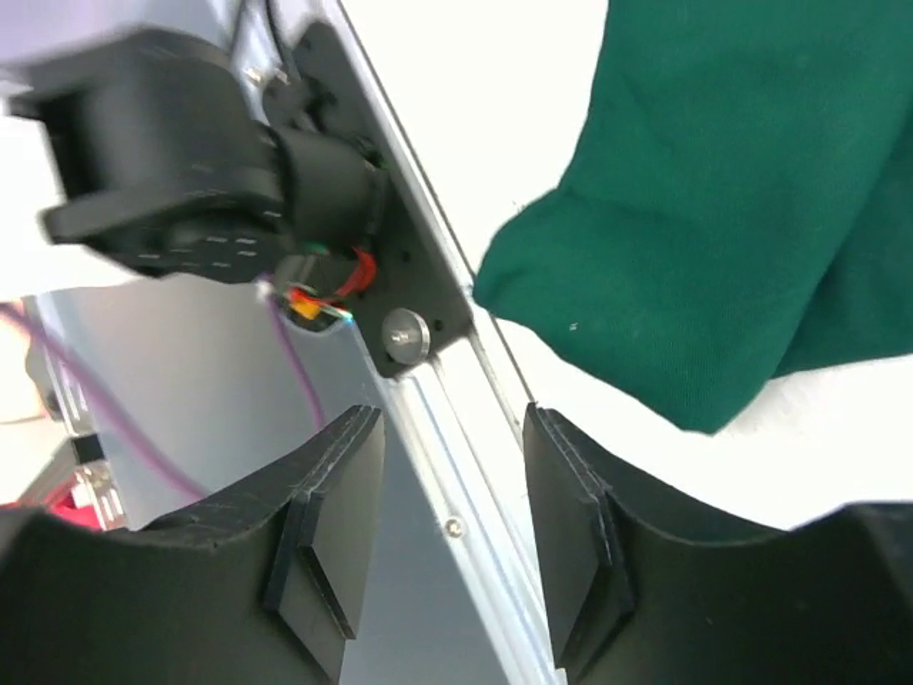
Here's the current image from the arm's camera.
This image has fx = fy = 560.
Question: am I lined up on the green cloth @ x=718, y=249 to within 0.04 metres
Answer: No.

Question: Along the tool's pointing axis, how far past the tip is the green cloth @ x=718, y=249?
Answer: ~6.1 centimetres.

